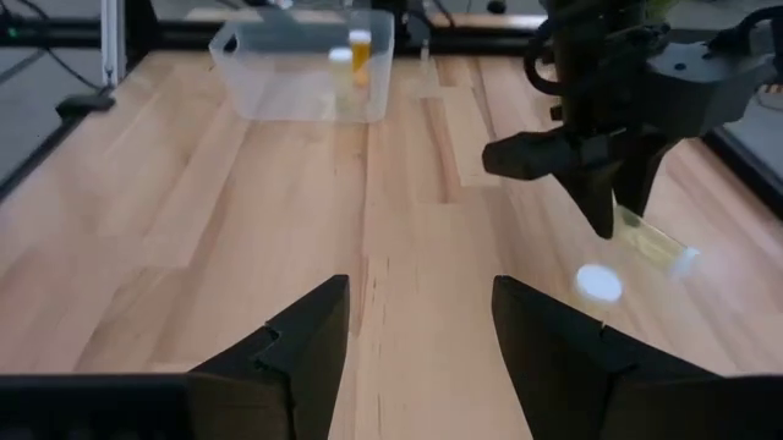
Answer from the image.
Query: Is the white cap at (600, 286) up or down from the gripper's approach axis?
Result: Move down.
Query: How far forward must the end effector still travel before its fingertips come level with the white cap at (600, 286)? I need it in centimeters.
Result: 11 cm forward.
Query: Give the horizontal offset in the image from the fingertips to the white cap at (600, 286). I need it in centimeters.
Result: 12 cm to the right, approximately.
